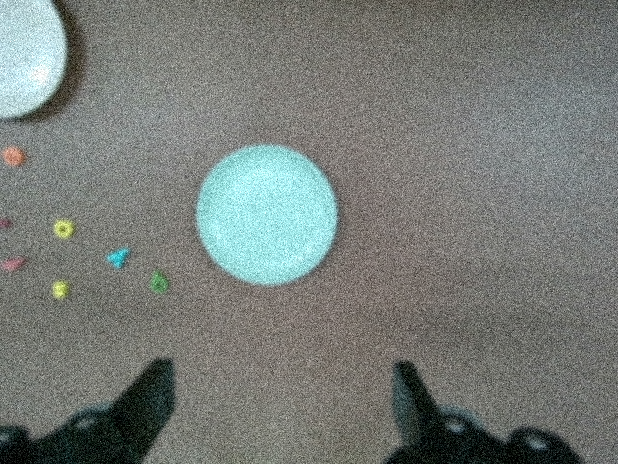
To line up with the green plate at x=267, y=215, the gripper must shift left.
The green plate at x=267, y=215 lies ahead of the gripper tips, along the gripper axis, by 0.393 m.
